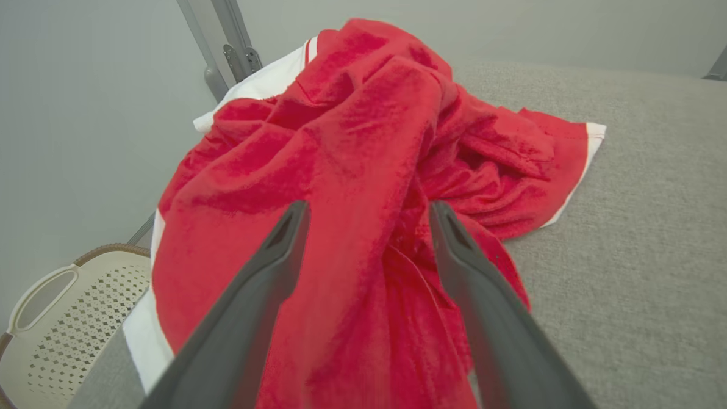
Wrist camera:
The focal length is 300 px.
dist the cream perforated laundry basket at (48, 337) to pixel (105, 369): 44.8 centimetres
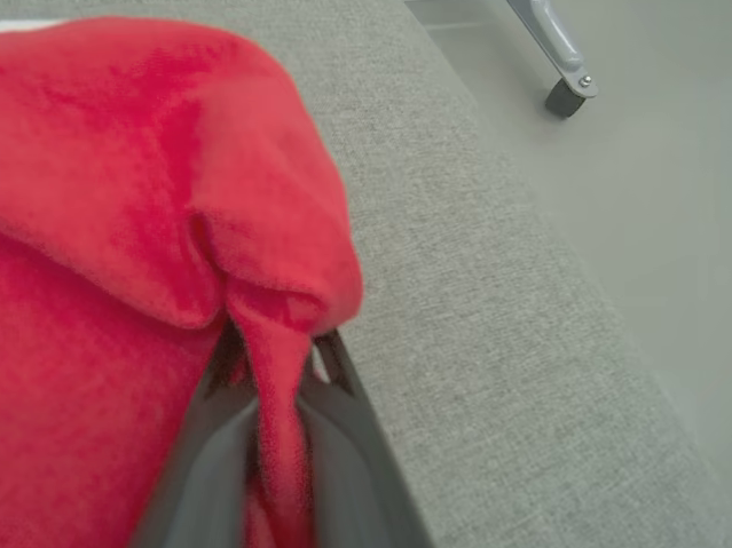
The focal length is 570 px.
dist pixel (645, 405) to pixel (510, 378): 5.2 centimetres
